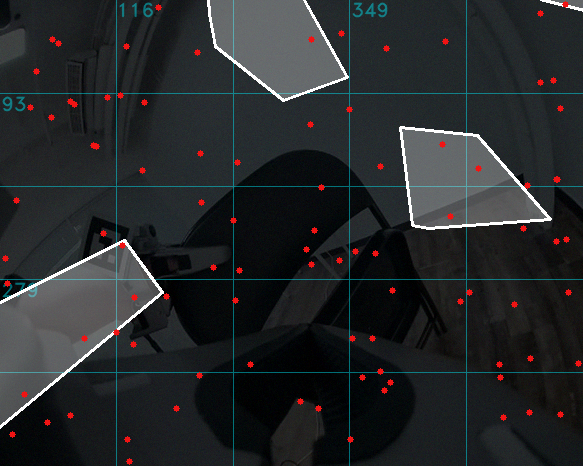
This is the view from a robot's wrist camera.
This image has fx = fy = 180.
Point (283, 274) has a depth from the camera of 316 millimetres.
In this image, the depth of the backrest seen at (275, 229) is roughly 300 millimetres.
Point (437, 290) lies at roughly 785 millimetres from the camera.
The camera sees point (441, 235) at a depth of 1016 millimetres.
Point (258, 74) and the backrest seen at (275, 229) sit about 1477 millimetres from each other.
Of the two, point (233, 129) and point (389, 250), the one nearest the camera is point (389, 250).
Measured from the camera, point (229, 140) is 1591 millimetres away.
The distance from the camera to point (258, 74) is 1126 millimetres.
